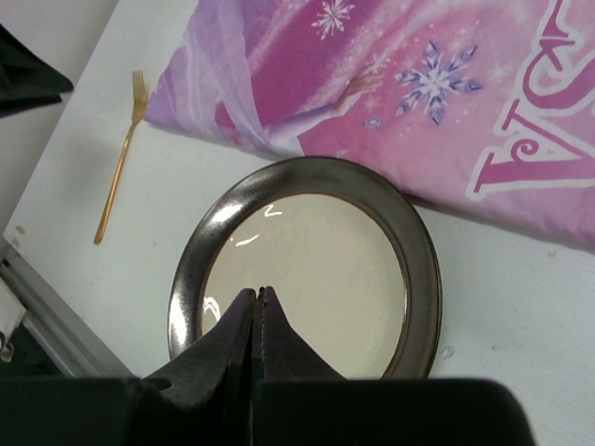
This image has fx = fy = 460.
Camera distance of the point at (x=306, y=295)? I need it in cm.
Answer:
34.3 centimeters
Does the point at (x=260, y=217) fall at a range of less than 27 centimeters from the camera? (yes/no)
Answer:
No
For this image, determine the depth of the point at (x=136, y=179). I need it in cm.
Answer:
50.6 centimeters
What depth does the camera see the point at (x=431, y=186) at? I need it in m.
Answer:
0.304 meters
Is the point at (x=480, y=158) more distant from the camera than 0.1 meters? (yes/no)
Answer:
Yes
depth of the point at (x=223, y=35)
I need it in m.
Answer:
0.486 meters
